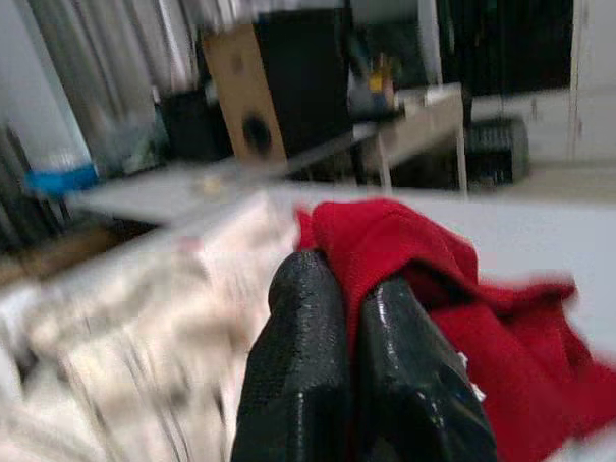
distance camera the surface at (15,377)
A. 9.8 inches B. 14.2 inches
A
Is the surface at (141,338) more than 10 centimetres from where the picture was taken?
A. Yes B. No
A
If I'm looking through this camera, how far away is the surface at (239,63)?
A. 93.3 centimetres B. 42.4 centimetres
A
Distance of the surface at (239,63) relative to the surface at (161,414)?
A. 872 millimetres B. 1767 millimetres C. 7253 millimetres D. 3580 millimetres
A
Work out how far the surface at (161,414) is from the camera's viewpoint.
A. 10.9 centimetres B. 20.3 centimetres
B
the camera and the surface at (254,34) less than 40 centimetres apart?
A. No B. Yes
A
